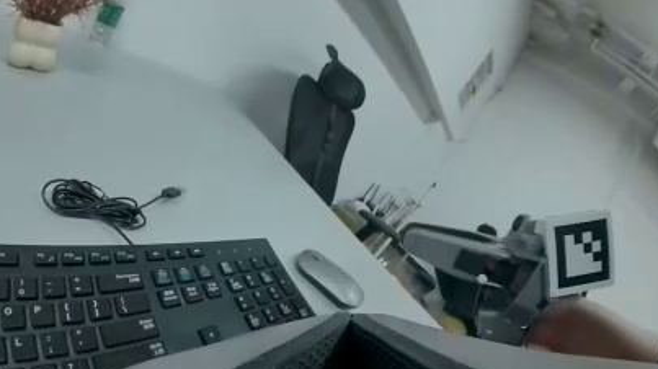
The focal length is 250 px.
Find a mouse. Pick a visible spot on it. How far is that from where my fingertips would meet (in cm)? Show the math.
Where the fingertips would meet: pixel (362, 308), depth ≈ 11.0 cm
Mouse: pixel (330, 280), depth ≈ 31.9 cm
Forward = object depth − fingertip depth = 31.9 − 11.0 = 20.9 cm
Right of the fingertips ≈ -2.7 cm
Down from the fingertips ≈ 6.0 cm
Total distance = √(forward² + right² + down²) = √(20.9² + (-2.7)² + 6.0²) = 21.9 cm
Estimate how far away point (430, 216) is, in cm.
280.4
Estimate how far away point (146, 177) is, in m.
0.26
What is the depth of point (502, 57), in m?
2.06
